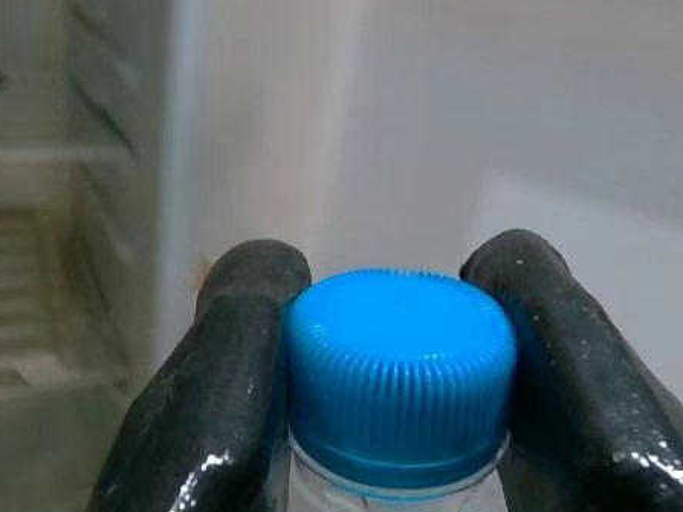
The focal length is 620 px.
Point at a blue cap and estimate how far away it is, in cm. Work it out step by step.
Location: (401, 355)
Edges: (289, 379), (509, 379)
Size in pixels = 509 - 289 = 220 px
Actual size ≈ 2.5 cm
Distance from the camera = focal length × actual size / size in pixels = 620 × 2.5 / 220 = 7.0 cm
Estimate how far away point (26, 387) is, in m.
0.444
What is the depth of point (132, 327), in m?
0.457
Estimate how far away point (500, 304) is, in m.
0.079
